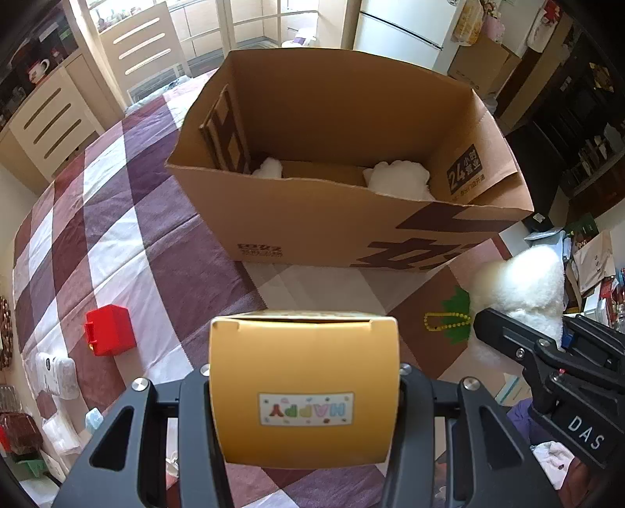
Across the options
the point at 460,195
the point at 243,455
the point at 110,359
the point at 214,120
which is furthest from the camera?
the point at 110,359

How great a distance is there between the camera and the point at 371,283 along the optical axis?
0.254 meters

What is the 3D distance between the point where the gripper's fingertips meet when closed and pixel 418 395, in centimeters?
7.8

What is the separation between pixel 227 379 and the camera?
60 millimetres

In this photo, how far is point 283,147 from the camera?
0.264 metres

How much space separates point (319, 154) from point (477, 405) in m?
0.285

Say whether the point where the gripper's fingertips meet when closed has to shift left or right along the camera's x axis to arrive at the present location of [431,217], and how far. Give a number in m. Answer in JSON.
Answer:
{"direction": "right", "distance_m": 0.067}

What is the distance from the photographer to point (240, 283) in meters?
0.247

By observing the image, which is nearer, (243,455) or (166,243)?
(243,455)

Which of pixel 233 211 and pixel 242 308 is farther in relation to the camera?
pixel 242 308

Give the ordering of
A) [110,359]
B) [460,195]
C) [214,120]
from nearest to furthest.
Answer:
1. [214,120]
2. [460,195]
3. [110,359]

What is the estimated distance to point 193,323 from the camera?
0.759 feet

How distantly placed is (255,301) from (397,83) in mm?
256

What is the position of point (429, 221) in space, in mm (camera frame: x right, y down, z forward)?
(69, -23, 121)

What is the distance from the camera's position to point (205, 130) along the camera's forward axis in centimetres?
12.8

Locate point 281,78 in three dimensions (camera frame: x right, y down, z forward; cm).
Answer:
(-2.2, -16.3, 16.8)

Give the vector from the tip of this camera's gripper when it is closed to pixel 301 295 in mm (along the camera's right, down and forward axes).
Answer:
(-5, -1, 116)

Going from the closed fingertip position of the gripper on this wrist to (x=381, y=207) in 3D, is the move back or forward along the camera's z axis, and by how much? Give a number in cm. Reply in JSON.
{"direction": "back", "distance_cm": 2.1}

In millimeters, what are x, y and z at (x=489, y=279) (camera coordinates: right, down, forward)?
(101, 10, 104)

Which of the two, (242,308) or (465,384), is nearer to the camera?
(465,384)

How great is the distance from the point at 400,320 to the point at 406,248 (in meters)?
0.108

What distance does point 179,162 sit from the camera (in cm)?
10.8

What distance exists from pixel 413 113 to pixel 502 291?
0.630 feet

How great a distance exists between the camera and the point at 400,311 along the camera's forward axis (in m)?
0.246

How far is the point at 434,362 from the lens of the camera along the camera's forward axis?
229 mm

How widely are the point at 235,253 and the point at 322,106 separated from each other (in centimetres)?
16.8

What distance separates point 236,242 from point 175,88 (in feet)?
1.430
